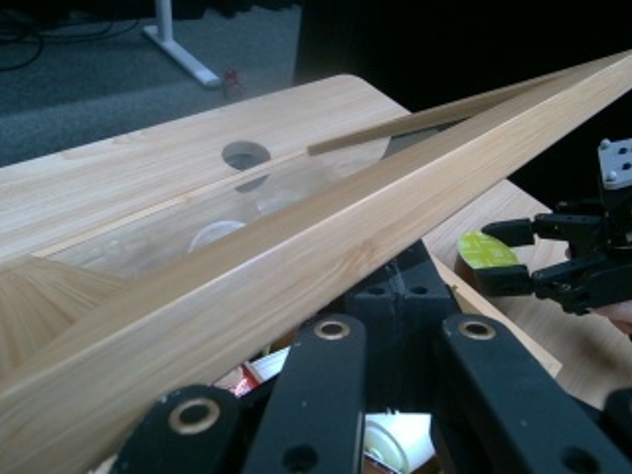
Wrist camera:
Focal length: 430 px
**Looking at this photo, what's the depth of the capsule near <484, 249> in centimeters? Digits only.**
34

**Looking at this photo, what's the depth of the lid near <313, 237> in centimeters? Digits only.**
7

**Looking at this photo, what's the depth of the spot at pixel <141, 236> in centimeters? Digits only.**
25

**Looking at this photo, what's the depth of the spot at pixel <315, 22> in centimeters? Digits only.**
137

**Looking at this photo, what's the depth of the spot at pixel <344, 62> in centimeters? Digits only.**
132

